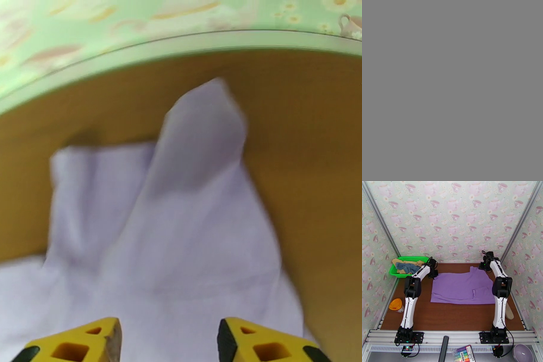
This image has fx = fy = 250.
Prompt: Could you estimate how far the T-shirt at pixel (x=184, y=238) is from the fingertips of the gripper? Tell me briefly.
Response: Distance is 8.6 cm.

